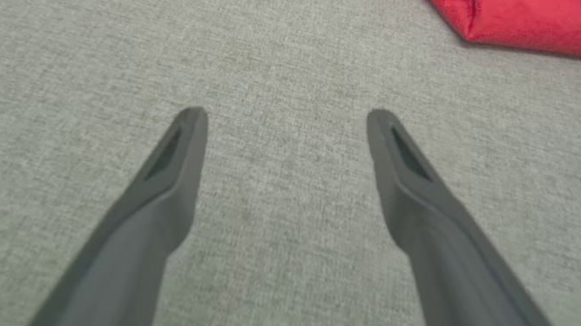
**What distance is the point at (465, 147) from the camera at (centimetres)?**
17.0 cm

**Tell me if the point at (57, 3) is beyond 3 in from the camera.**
yes

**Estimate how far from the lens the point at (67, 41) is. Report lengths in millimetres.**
168 mm

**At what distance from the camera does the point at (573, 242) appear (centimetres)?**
15.6 cm

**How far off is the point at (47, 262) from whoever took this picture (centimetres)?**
12.8 cm

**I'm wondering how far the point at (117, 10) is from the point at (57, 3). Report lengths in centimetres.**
2.6 cm

